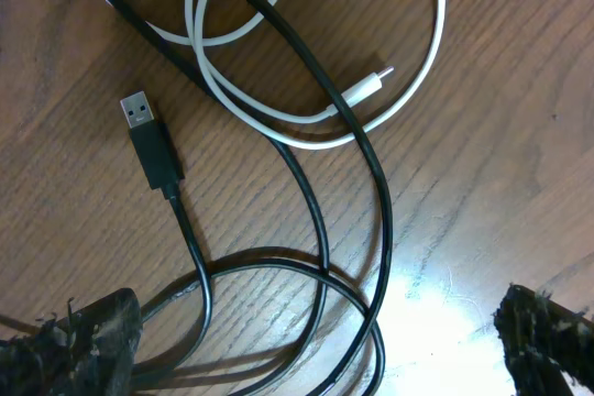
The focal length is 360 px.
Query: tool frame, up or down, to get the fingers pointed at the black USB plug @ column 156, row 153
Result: Up.
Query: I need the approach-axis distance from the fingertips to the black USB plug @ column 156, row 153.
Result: 7.1 cm forward.
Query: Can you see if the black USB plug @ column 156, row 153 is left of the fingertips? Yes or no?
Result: yes
